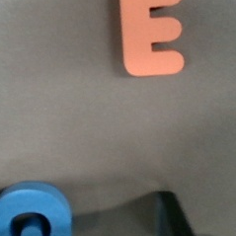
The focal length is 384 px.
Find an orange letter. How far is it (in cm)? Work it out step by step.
Position in the image: (151, 28)
Endpoints: (120, 30), (181, 27)
Size in pixels = sqrt((181 - 120)^2 + (30 - 27)^2) = 61 px
Real size: about 2.1 cm
Depth = focal length * real size / size in pixels = 384 * 2.1 / 61 = 13.2 cm
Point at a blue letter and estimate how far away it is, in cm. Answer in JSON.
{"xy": [29, 223], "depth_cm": 14.4}
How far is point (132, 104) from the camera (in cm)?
14.2
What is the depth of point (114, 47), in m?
0.139
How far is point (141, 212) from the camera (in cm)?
14.9
